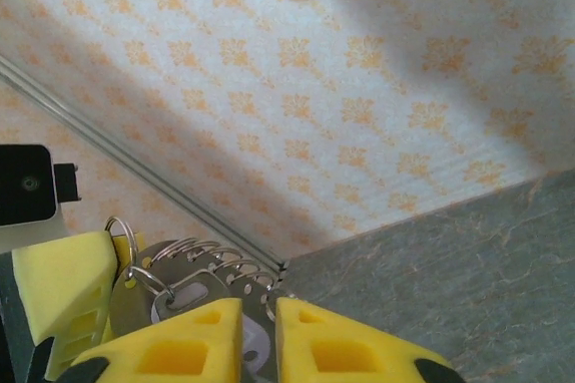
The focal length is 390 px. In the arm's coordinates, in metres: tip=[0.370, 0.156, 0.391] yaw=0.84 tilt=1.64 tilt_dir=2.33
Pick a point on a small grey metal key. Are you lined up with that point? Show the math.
Small grey metal key: at (190, 294)
Where the gripper would land if lowered vertically: below the picture
Offset right in the picture: about -0.031 m
Offset up in the picture: about 0.034 m
Picture right, in the arm's axes = (cos(yaw), sin(yaw)) = (cos(0.84), sin(0.84)) = (0.667, 0.745)
Picture up, in the arm's axes = (-sin(yaw), cos(yaw)) = (-0.745, 0.667)
Move = offset right * picture right + offset up * picture up = -0.031 * (0.667, 0.745) + 0.034 * (-0.745, 0.667) = (-0.046, 0.000) m
Goal = tip + move = (0.370, 0.156) + (-0.046, 0.000) = (0.324, 0.156) m
Length of the move = sqrt((-0.046)^2 + 0.000^2) = 0.046 m
Lined up (within 0.02 m)? 0.046 >= 0.02, so no
